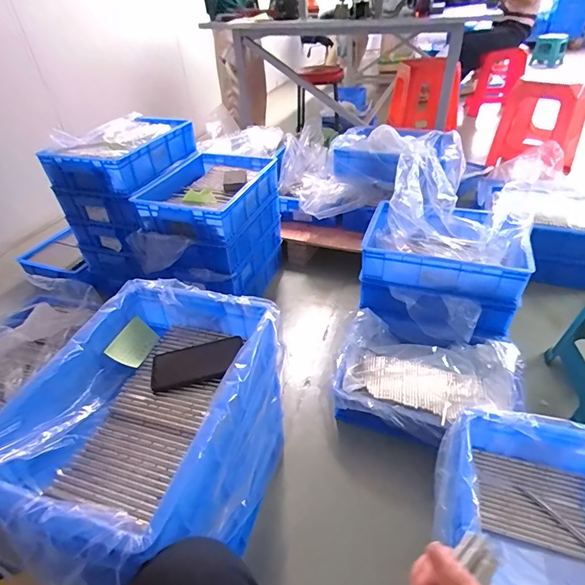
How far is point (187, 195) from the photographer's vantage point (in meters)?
1.18

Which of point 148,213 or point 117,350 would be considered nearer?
point 117,350

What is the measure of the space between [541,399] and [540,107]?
1769mm

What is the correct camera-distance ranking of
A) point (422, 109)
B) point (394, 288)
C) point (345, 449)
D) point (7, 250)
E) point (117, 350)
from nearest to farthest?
point (117, 350) < point (345, 449) < point (394, 288) < point (7, 250) < point (422, 109)

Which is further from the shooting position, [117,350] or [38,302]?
[38,302]

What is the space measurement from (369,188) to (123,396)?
1.09m

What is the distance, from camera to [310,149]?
68.04 inches

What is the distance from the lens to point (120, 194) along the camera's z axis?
1116mm

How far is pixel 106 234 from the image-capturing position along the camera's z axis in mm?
1212

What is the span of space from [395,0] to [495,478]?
1.77 metres

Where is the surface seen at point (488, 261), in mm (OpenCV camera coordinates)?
(495, -79, 966)

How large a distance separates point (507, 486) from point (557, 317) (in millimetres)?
835

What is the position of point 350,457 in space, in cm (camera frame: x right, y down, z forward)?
(13.4, 38.1, 88.5)

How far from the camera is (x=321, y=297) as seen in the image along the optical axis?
1.39 metres

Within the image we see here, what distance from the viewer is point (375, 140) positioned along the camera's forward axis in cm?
134.3

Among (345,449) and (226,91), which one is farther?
(226,91)

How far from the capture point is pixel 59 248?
1642 millimetres

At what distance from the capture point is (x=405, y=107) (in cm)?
227.4

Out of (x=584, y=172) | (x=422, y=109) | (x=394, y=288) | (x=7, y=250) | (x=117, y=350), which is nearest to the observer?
(x=117, y=350)

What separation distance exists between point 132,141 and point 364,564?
52.00 inches

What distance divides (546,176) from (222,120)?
1363 mm

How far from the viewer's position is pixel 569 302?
1286mm

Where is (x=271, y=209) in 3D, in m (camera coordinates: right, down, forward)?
(-0.072, -0.288, 1.326)
